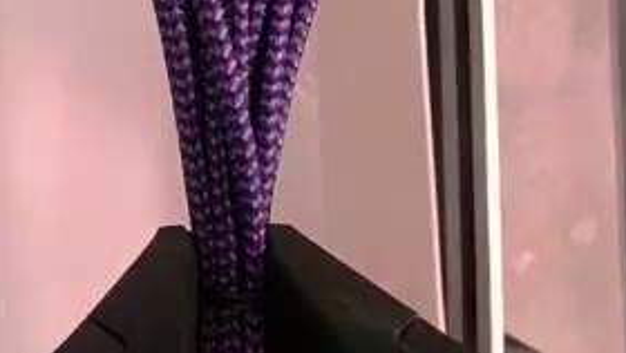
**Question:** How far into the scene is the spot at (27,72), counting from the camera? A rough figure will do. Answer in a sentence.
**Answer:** The estimated depth of the spot at (27,72) from the camera is 8 in.

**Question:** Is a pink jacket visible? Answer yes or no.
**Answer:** no

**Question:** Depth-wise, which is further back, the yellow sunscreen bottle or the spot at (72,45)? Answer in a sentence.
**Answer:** There isn't a yellow sunscreen bottle in this view.

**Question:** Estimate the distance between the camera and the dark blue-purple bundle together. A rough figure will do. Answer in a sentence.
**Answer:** The distance from the camera to the dark blue-purple bundle together is 4 in.

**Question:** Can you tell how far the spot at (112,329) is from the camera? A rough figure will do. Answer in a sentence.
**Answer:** The range from the camera to the spot at (112,329) is 3 in.

